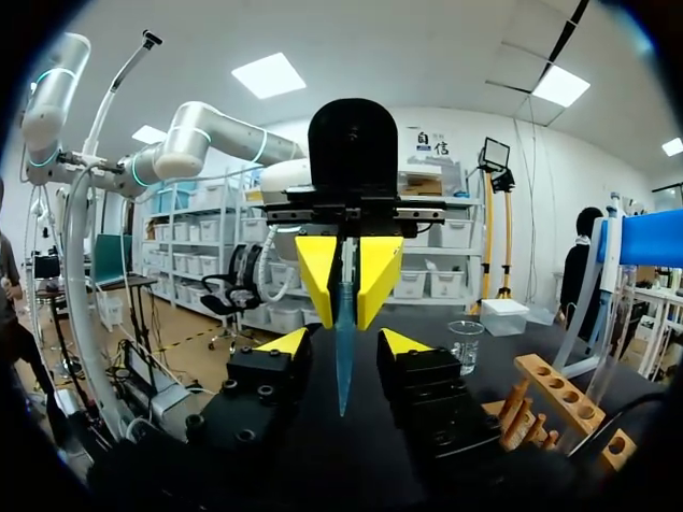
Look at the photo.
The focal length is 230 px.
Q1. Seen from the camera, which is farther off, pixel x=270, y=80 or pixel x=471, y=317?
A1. pixel x=270, y=80

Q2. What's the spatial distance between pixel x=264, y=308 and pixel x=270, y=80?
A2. 2.33 metres

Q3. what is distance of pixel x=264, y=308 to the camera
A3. 2.12 metres

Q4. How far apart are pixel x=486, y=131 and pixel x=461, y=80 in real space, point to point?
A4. 0.74 metres

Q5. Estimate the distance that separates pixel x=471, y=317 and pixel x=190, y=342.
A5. 2.27 metres

